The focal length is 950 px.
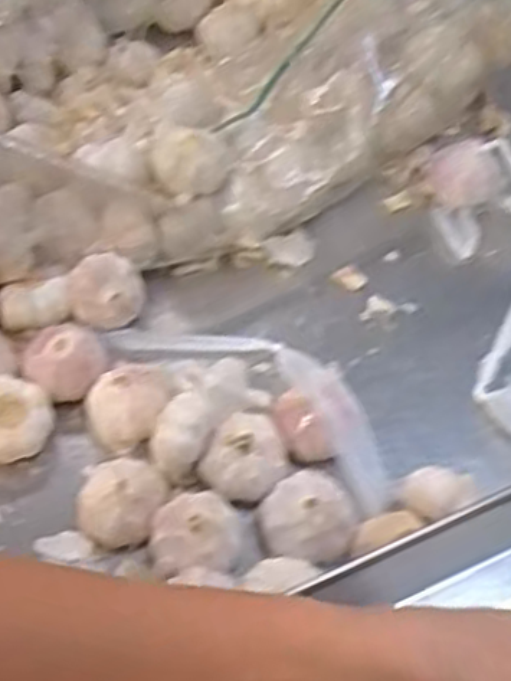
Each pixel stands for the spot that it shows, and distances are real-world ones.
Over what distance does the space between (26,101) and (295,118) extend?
23.9 centimetres

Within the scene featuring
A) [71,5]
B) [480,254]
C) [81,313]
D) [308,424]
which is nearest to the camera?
[308,424]

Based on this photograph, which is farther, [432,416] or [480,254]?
[480,254]

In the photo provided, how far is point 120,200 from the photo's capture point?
709mm

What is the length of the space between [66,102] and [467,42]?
0.348 metres

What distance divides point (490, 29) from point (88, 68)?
0.353m

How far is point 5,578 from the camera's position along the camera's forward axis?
349 mm

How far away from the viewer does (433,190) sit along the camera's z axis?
0.794 m

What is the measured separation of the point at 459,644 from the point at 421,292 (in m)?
0.418

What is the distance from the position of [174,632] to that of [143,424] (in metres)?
0.310

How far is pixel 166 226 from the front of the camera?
72.6 cm

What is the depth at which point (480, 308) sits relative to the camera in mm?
733

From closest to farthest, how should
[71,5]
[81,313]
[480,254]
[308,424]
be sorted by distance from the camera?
[308,424], [81,313], [480,254], [71,5]

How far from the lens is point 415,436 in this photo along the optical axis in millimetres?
683

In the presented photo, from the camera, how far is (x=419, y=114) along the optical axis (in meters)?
0.803

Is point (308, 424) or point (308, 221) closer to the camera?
point (308, 424)

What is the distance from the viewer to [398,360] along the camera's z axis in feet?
2.337

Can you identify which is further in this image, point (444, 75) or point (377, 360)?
point (444, 75)

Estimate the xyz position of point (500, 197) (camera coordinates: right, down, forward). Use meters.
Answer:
(0.198, -0.118, 0.793)

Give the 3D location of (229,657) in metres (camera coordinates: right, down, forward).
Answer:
(-0.010, 0.115, 0.353)

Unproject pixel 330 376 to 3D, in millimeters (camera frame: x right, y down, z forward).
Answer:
(50, 24, 666)

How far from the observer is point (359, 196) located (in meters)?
0.807

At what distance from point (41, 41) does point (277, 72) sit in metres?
0.206
